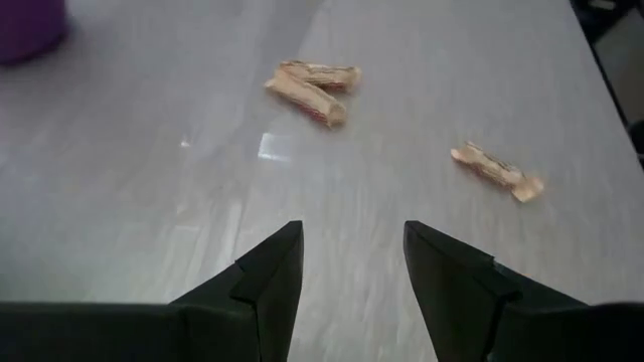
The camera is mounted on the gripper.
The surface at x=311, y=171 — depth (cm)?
28.6

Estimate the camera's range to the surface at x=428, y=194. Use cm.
28.9

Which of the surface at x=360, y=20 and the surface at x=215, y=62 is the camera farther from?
surface at x=360, y=20

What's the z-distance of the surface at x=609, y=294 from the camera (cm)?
26.6

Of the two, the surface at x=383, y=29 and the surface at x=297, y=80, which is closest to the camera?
surface at x=297, y=80

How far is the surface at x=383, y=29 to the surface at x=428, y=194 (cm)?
21.8

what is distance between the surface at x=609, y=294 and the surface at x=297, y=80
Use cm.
32.6

